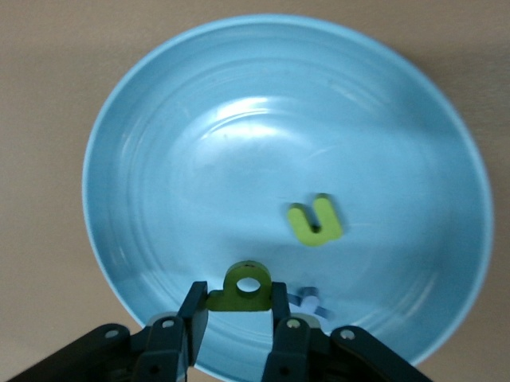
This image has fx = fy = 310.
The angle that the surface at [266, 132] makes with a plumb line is 90°.
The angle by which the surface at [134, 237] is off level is 31°.
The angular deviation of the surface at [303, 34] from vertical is 34°.
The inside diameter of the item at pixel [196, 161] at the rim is 18.4 centimetres.
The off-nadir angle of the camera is 23°.
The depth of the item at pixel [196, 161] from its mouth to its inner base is 2.4 centimetres.
